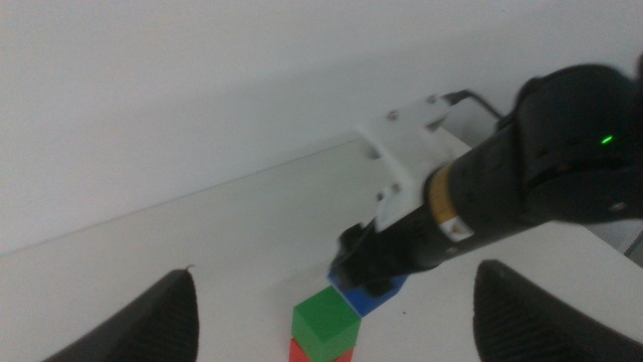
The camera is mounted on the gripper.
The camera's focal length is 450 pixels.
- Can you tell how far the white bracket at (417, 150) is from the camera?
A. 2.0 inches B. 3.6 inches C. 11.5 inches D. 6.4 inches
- C.
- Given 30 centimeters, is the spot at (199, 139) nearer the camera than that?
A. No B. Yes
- A.
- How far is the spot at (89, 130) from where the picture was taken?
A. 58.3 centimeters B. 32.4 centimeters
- A.
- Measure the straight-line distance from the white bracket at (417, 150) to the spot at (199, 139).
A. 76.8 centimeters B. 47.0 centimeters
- B.
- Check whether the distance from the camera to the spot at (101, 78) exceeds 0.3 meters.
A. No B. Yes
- B.
